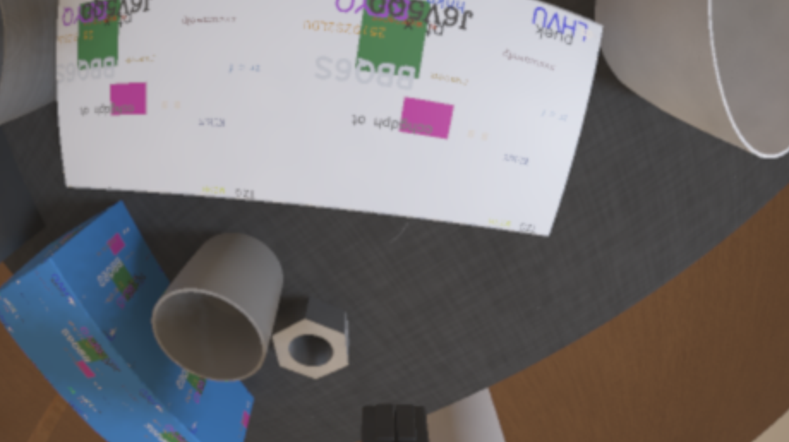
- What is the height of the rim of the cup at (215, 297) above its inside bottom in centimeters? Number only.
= 5
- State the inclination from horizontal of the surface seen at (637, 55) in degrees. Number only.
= 84
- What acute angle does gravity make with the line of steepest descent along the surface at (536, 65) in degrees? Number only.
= 90
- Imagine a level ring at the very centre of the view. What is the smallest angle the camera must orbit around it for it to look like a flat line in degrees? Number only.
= 66
